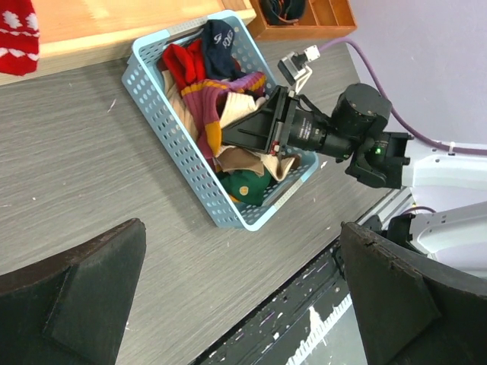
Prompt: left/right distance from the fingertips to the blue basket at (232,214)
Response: To line the gripper up with the blue basket at (232,214), it needs to move 0.7 inches to the left.

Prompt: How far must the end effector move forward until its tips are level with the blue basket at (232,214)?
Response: Counting only the direction the gripper points, the blue basket at (232,214) is ahead of the jaw tips by 7.2 inches.

